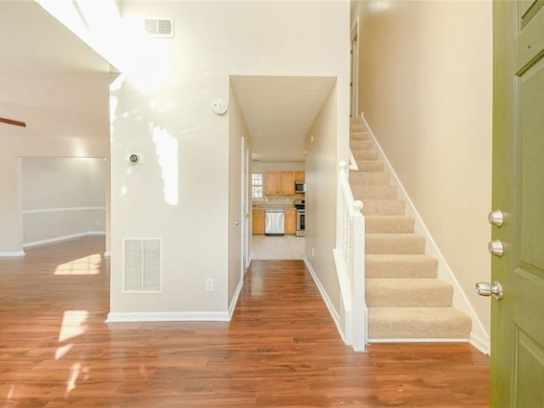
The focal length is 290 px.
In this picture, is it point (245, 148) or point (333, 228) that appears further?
point (245, 148)

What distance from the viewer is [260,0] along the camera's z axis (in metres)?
2.72

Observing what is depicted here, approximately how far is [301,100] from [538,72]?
9.05ft

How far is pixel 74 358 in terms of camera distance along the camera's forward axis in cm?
224

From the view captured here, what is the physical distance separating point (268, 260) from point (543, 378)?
16.0 ft

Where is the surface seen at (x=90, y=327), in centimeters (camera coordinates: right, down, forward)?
(-168, 115, 277)

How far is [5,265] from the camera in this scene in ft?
17.5

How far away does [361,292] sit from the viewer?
2305mm

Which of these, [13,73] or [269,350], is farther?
[13,73]

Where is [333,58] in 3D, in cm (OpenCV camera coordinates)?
(58, -137, 272)

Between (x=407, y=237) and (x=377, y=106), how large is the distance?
2.38 m

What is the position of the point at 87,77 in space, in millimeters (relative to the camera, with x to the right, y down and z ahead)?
(-1824, -1259, 2953)

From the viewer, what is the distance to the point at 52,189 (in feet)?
26.5

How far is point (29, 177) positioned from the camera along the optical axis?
7430 millimetres

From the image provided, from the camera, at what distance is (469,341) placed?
231 centimetres

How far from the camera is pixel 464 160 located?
7.99 ft

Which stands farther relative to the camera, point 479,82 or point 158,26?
point 158,26

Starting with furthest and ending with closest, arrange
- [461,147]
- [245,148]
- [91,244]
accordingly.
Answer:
1. [91,244]
2. [245,148]
3. [461,147]

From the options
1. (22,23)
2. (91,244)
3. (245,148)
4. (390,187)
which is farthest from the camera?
(91,244)

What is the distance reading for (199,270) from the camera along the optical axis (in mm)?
2876

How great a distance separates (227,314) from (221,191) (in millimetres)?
1209

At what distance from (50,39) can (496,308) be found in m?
3.16

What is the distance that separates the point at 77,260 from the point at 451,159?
6.35 m
